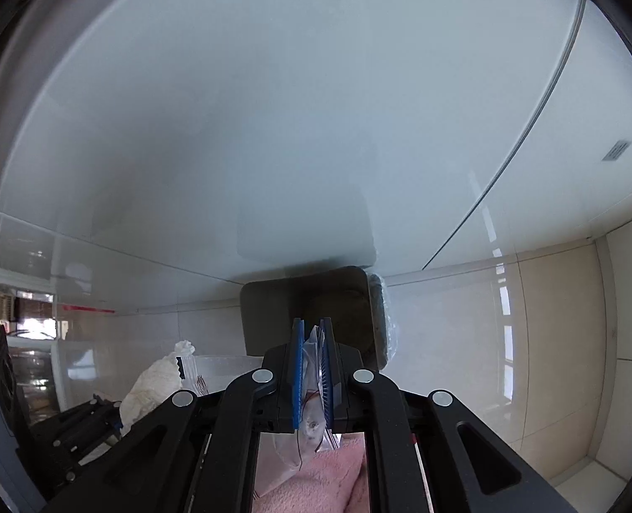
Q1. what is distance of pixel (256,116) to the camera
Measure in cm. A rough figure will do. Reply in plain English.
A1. 9 cm from the camera.

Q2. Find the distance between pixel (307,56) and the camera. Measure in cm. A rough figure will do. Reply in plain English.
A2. I'd estimate 7 cm.

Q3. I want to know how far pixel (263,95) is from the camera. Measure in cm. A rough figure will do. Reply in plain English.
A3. Close to 8 cm.

